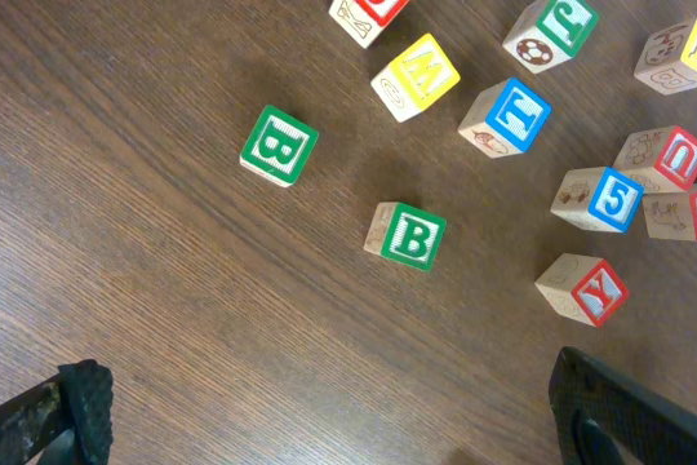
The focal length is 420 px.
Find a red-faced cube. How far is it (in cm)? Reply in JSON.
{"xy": [580, 284], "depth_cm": 24.1}
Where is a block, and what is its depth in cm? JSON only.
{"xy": [683, 60], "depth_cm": 24.3}
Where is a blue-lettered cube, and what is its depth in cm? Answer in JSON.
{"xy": [507, 115], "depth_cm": 22.5}
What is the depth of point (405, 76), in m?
0.215
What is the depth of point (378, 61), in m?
0.242
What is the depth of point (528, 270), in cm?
26.8
